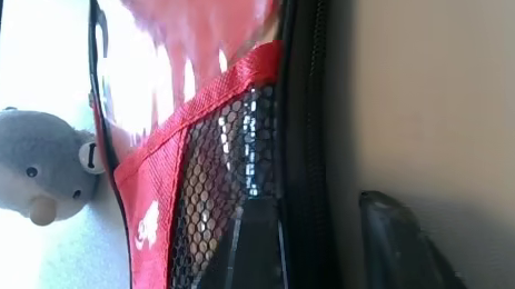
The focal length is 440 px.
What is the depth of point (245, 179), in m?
0.13
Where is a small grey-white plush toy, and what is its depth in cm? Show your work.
Pixel: (23, 166)
Edges: (10, 209), (53, 114)
Apparent size = sqrt((53 - 10)**2 + (209 - 114)**2) = 104 px
Real size ~ 6.8 cm
Distance from the camera = focal length * real size / apparent size = 440 * 6.8 / 104 = 28.8 cm
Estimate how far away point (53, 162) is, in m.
0.28
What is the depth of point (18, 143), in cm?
27.3
